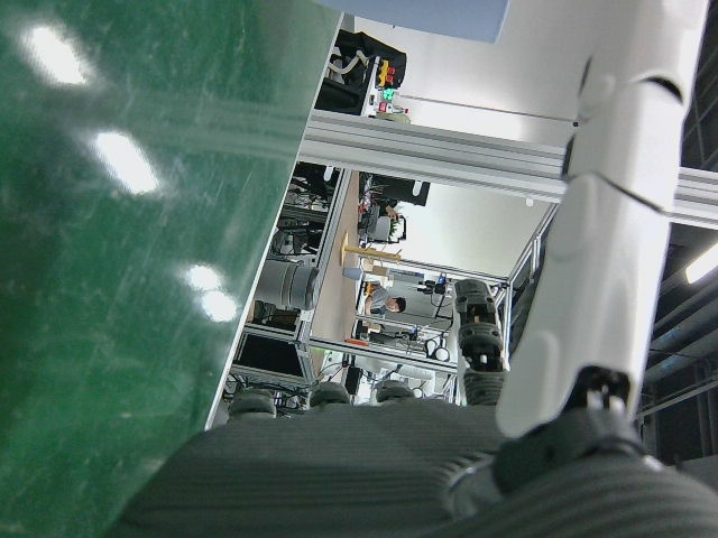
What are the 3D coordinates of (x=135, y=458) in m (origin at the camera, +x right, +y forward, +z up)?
(-0.076, 0.175, -0.063)

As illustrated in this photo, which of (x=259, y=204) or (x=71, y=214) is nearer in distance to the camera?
(x=71, y=214)

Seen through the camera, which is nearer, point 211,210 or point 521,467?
point 521,467

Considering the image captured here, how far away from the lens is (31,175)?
0.093 m

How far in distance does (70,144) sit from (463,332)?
14.9 centimetres

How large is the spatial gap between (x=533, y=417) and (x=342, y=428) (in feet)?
0.114

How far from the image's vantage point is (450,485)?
7.6 centimetres

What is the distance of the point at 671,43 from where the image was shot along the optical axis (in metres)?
0.078

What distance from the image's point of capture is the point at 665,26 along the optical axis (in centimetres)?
7.9

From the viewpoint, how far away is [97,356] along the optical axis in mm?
133

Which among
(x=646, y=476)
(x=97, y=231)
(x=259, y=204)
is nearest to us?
(x=646, y=476)

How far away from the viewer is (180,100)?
147 mm

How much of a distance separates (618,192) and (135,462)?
0.170 metres

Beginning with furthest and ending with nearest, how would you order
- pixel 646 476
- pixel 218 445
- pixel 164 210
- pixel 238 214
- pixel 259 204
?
pixel 259 204 → pixel 238 214 → pixel 164 210 → pixel 218 445 → pixel 646 476

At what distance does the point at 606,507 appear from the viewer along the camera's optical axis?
0.060 metres

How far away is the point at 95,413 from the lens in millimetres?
139

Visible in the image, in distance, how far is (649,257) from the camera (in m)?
0.074

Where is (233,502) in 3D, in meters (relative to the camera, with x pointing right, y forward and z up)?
(-0.019, 0.077, -0.034)

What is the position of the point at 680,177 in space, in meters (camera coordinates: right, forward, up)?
(0.352, 0.570, 0.105)

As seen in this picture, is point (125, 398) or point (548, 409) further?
point (125, 398)

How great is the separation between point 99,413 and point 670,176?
0.144 m

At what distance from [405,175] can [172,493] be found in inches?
20.61

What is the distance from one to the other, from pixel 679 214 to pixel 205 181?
1.812ft
